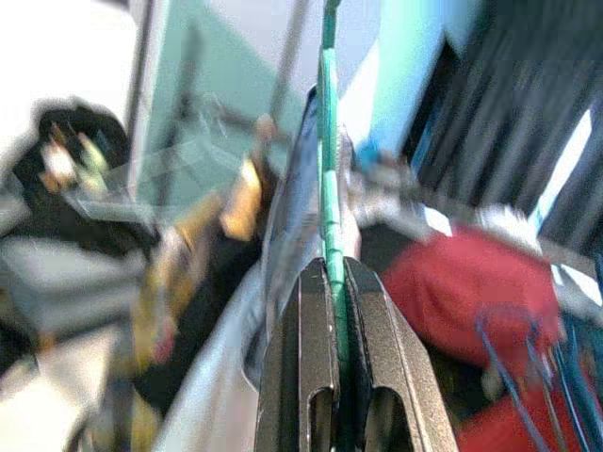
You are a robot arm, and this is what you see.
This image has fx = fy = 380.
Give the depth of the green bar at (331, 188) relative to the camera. 4.4 inches
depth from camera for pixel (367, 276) 3.6 inches
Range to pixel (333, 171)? 4.5 inches
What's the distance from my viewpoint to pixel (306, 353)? 2.7 inches
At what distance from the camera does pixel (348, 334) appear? 3.2 inches
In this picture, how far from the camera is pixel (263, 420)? 2.6 inches
